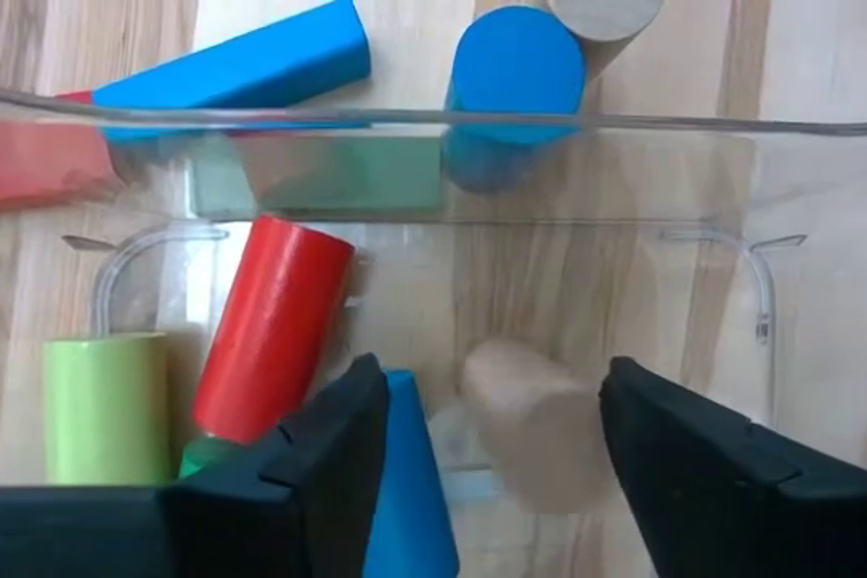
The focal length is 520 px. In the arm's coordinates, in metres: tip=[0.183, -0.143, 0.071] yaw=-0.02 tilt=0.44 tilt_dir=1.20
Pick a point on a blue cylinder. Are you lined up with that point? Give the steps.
Blue cylinder: at (521, 65)
Spot straight below the gripper: (446, 363)
Offset right in the picture ≈ 0.007 m
Offset up in the picture ≈ 0.069 m
Picture right, in the arm's axes = (cos(yaw), sin(yaw)) = (cos(-0.02), sin(-0.02)) = (1.000, -0.020)
Picture up, in the arm's axes = (-sin(yaw), cos(yaw)) = (0.020, 1.000)
Move = offset right * picture right + offset up * picture up = 0.007 * (1.000, -0.020) + 0.069 * (0.020, 1.000) = (0.008, 0.069) m
New position = tip + move = (0.183, -0.143) + (0.008, 0.069) = (0.191, -0.074) m
Distance to move = sqrt(0.008^2 + 0.069^2) = 0.069 m
Lined up (within 0.02 m)? 0.069 >= 0.02, so no
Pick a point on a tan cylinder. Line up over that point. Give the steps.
Tan cylinder: at (538, 447)
Spot straight below the gripper: (446, 363)
Offset right in the picture ≈ 0.011 m
Offset up in the picture ≈ -0.015 m
Picture right, in the arm's axes = (cos(yaw), sin(yaw)) = (cos(-0.02), sin(-0.02)) = (1.000, -0.020)
Picture up, in the arm's axes = (-sin(yaw), cos(yaw)) = (0.020, 1.000)
Move = offset right * picture right + offset up * picture up = 0.011 * (1.000, -0.020) + (-0.015) * (0.020, 1.000) = (0.011, -0.015) m
New position = tip + move = (0.183, -0.143) + (0.011, -0.015) = (0.194, -0.158) m
Distance to move = sqrt(0.011^2 + (-0.015)^2) = 0.019 m
Lined up already (within 0.02 m)? 0.019 < 0.02, so yes
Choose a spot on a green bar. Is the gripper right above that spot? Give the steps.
Green bar: at (106, 395)
Spot straight below the gripper: (446, 363)
Offset right in the picture ≈ -0.091 m
Offset up in the picture ≈ -0.006 m
Picture right, in the arm's axes = (cos(yaw), sin(yaw)) = (cos(-0.02), sin(-0.02)) = (1.000, -0.020)
Picture up, in the arm's axes = (-sin(yaw), cos(yaw)) = (0.020, 1.000)
Move = offset right * picture right + offset up * picture up = -0.091 * (1.000, -0.020) + (-0.006) * (0.020, 1.000) = (-0.091, -0.004) m
New position = tip + move = (0.183, -0.143) + (-0.091, -0.004) = (0.092, -0.147) m
Distance to move = sqrt((-0.091)^2 + (-0.004)^2) = 0.091 m
Lined up (within 0.02 m)? 0.091 >= 0.02, so no
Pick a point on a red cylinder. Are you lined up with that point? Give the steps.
Red cylinder: at (296, 262)
Spot straight below the gripper: (446, 363)
Offset right in the picture ≈ -0.045 m
Offset up in the picture ≈ 0.028 m
Picture right, in the arm's axes = (cos(yaw), sin(yaw)) = (cos(-0.02), sin(-0.02)) = (1.000, -0.020)
Picture up, in the arm's axes = (-sin(yaw), cos(yaw)) = (0.020, 1.000)
Move = offset right * picture right + offset up * picture up = -0.045 * (1.000, -0.020) + 0.028 * (0.020, 1.000) = (-0.044, 0.029) m
New position = tip + move = (0.183, -0.143) + (-0.044, 0.029) = (0.139, -0.114) m
Distance to move = sqrt((-0.044)^2 + 0.029^2) = 0.053 m
Lined up (within 0.02 m)? 0.053 >= 0.02, so no
